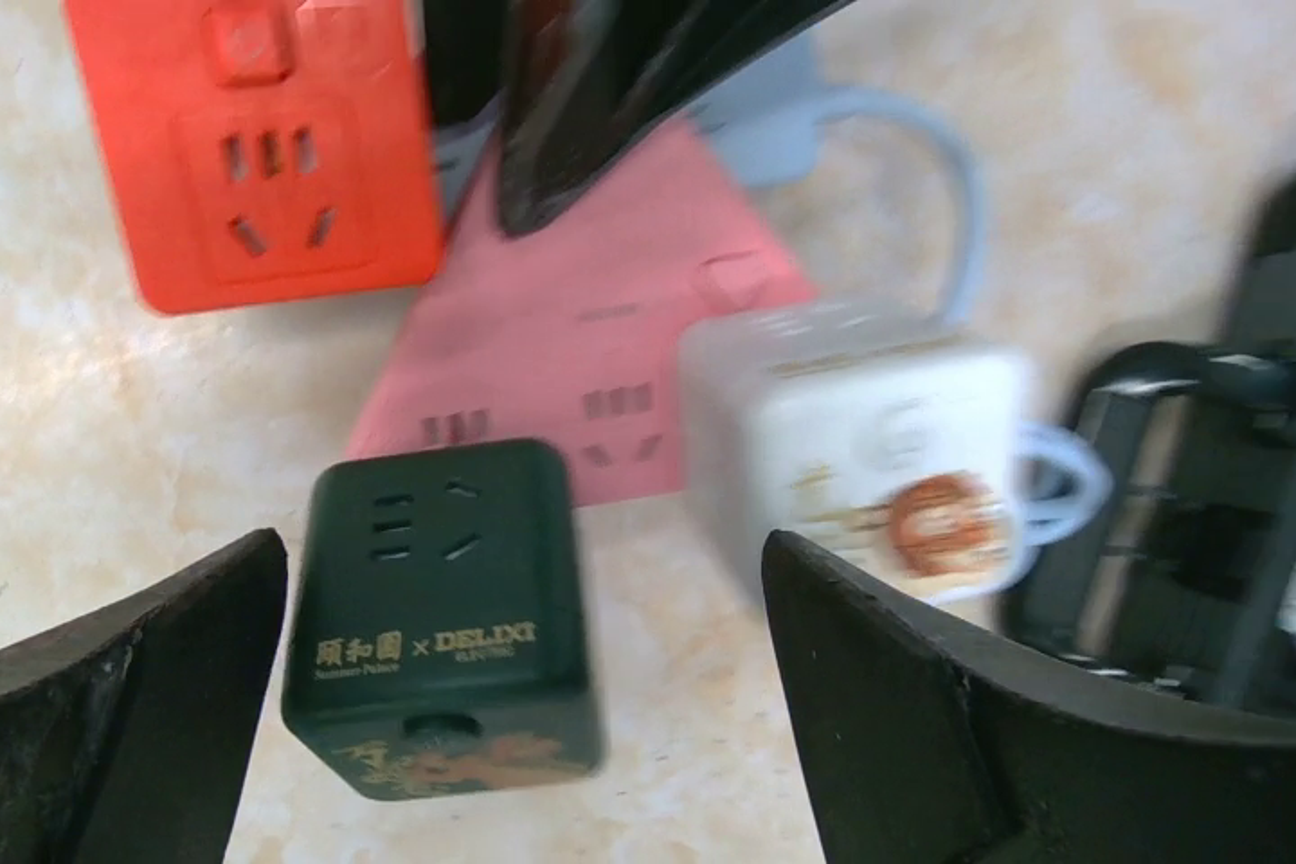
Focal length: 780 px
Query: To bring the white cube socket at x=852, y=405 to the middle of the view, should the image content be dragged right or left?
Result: left
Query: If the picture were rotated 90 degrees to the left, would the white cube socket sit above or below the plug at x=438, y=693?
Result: above
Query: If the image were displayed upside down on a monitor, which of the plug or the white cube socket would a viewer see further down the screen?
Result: the white cube socket
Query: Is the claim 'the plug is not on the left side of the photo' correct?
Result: no
